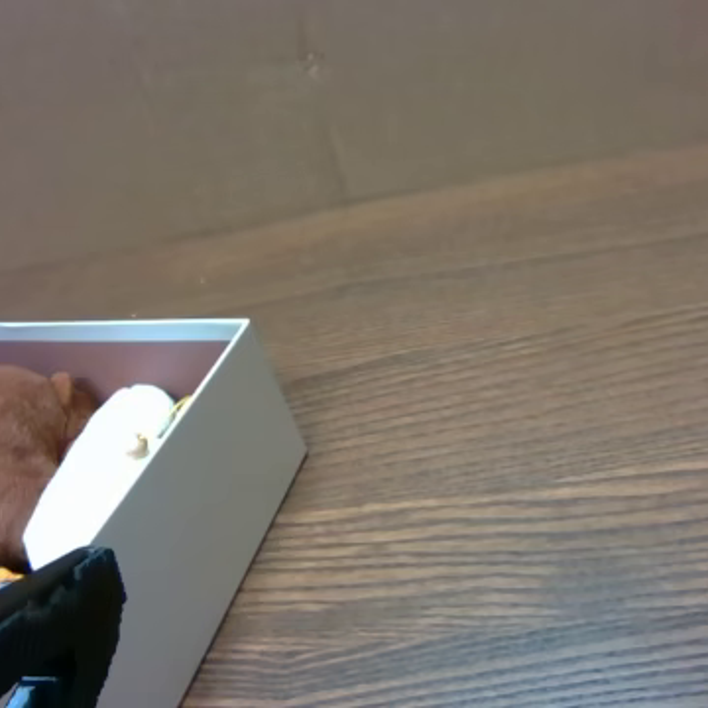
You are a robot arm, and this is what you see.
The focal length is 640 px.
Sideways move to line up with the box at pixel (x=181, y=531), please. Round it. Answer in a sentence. I need to move sideways to line up with the box, and the move is 9 centimetres left.
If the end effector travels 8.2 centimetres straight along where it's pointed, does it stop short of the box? Yes.
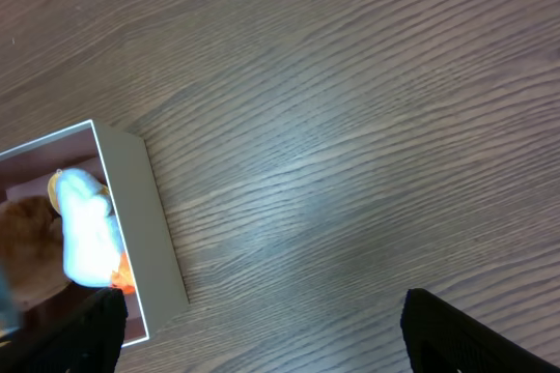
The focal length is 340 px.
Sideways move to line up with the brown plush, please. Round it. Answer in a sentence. I need to move sideways to line up with the brown plush, and the move is 23 centimetres left.
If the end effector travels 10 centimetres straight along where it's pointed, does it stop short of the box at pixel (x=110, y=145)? Yes.
